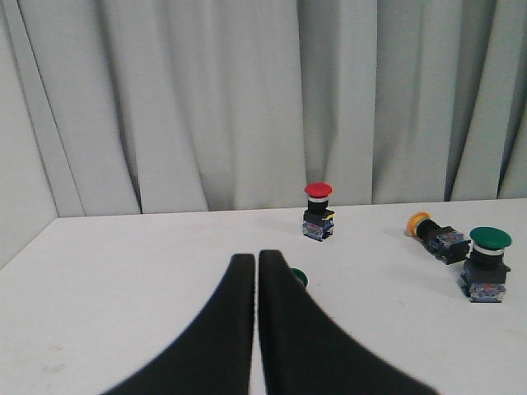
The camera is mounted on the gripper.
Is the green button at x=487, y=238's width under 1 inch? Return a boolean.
False
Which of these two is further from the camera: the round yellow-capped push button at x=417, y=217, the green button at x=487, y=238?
The round yellow-capped push button.
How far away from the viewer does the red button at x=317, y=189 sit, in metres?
0.569 metres.
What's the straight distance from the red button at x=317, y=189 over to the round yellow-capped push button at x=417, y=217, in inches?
5.7 inches.
